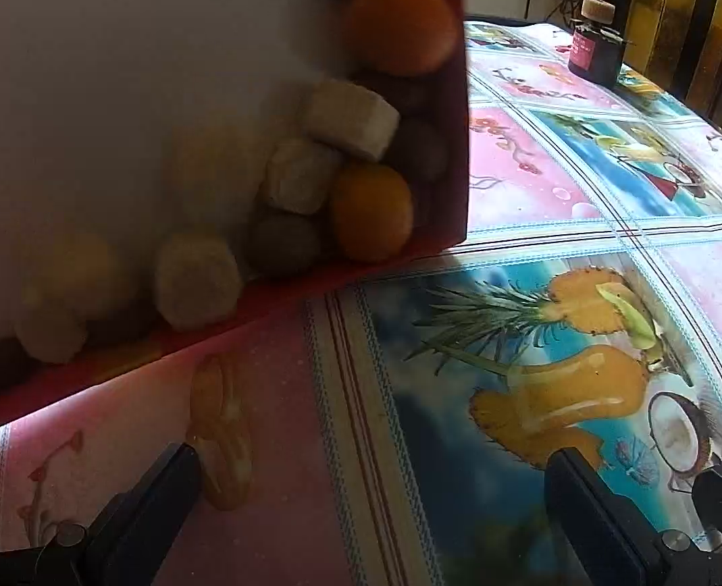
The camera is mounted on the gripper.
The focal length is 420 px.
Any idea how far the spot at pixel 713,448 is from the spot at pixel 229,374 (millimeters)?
177
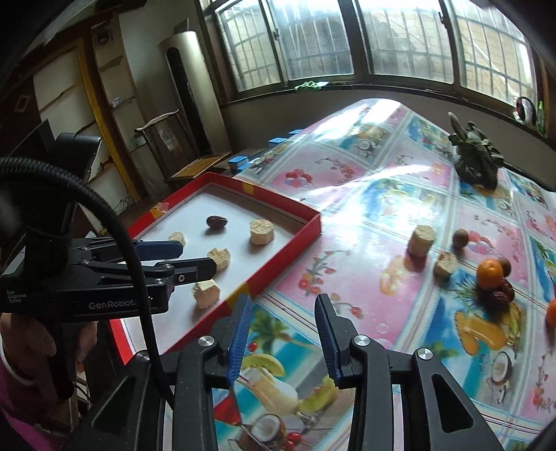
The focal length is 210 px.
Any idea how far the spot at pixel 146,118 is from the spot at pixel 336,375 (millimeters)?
2106
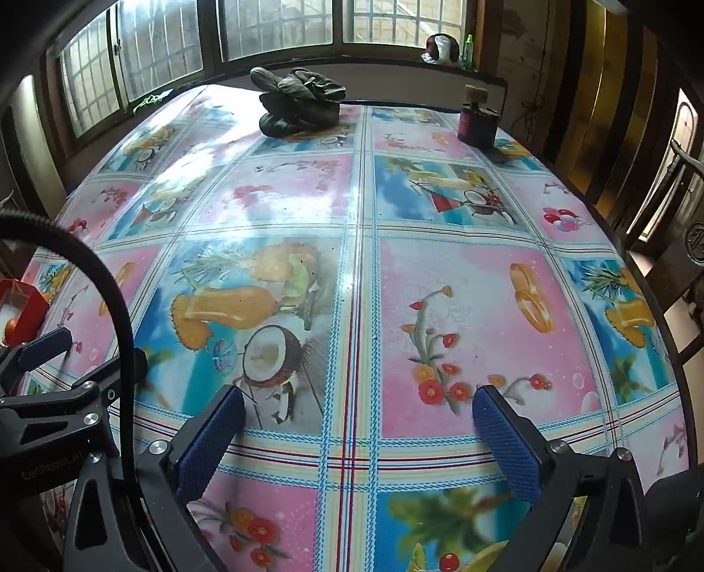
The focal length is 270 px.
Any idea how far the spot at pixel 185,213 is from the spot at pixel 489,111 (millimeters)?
417
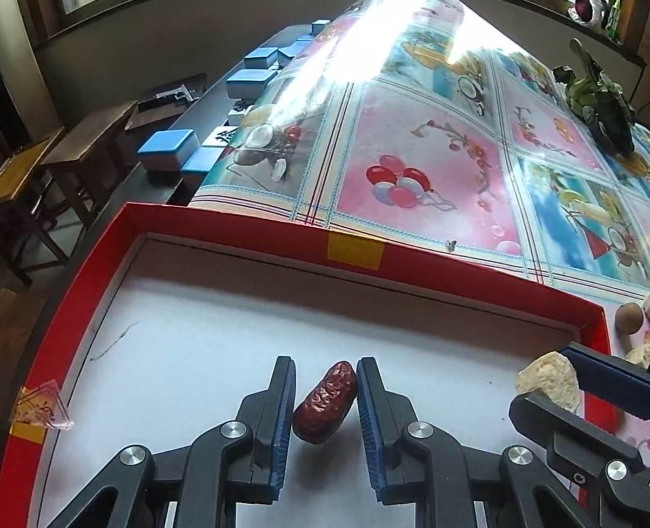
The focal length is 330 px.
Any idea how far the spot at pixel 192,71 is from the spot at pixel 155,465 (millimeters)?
1443
